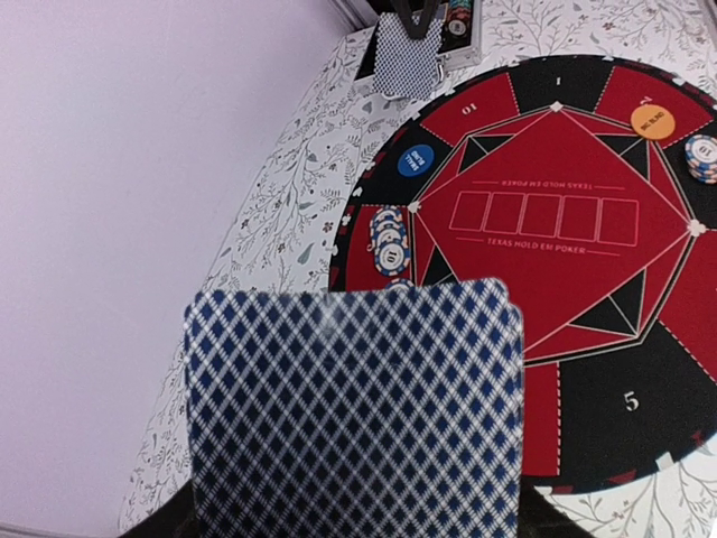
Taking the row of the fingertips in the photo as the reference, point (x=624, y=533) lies below it.
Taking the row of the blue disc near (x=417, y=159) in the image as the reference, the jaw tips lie below it.
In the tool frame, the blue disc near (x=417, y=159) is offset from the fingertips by 72 millimeters to the right, 9 millimeters up and 394 millimeters forward.
